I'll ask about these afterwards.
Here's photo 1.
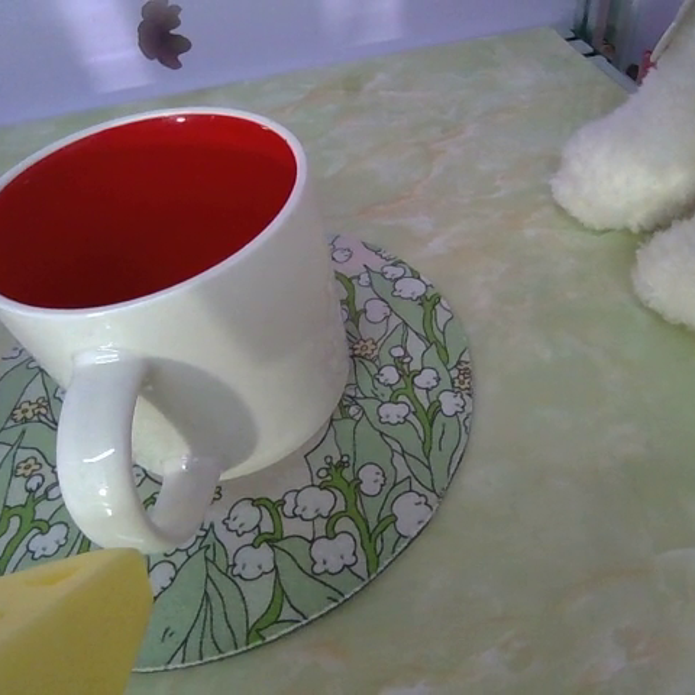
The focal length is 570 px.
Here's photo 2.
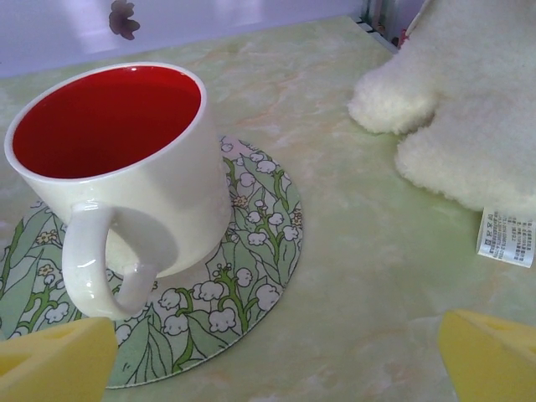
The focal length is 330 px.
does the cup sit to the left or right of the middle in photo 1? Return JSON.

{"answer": "left"}

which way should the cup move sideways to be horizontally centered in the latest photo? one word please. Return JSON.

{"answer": "right"}

